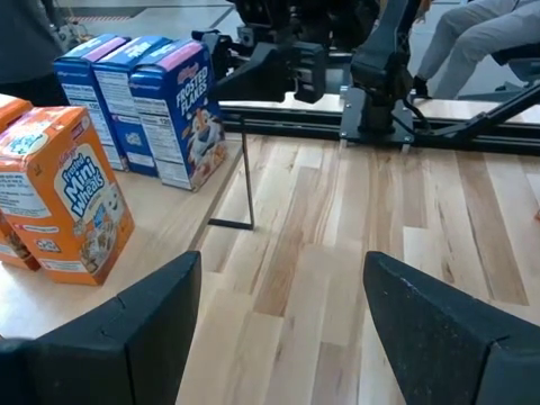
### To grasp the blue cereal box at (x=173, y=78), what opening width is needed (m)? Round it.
0.08

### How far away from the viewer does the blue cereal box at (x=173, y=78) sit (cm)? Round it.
30

